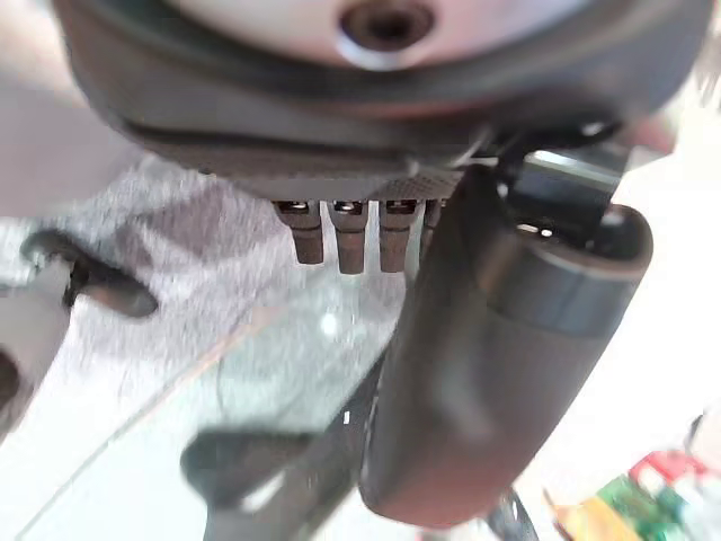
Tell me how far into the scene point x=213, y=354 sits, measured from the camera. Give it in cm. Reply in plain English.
In camera coordinates, point x=213, y=354 has a depth of 67.9 cm.
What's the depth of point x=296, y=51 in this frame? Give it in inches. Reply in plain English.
Measured from the camera, point x=296, y=51 is 1.9 in away.
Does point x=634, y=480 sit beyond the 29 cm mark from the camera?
Yes
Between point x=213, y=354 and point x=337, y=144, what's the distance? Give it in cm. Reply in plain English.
The distance separating point x=213, y=354 and point x=337, y=144 is roughly 71.3 cm.
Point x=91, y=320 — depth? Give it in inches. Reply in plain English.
Point x=91, y=320 appears at a camera distance of 23.5 in.
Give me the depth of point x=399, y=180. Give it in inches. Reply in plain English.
Point x=399, y=180 has a depth from the camera of 3.0 in.
